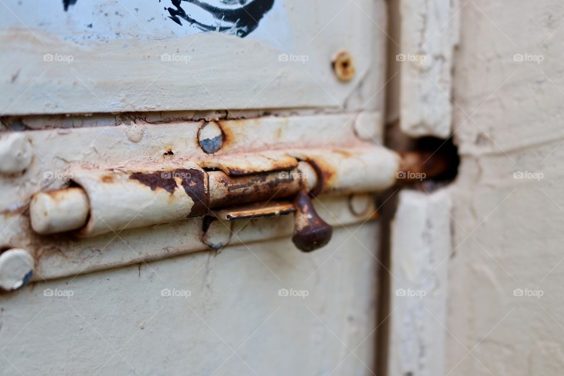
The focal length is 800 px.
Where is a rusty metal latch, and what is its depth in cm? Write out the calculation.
Position in the image: (218, 192)
Opposite edges: (30, 210), (412, 168)
Size in the image = √((412 - 30)² + (210 - 168)²) = 384 px
Physical size ≈ 12.5 cm
Distance = focal length × physical size / size in the image = 800 × 12.5 / 384 = 26.0 cm
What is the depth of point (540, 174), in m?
0.295
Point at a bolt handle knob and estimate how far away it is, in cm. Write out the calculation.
Position in the image: (309, 225)
Opposite edges: (299, 191), (315, 249)
Size in the image = √((315 - 299)² + (249 - 191)²) = 60 px
Physical size ≈ 2.1 cm
Distance = focal length × physical size / size in the image = 800 × 2.1 / 60 = 28.0 cm
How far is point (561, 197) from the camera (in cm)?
28.9
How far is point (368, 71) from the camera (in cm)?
31.7
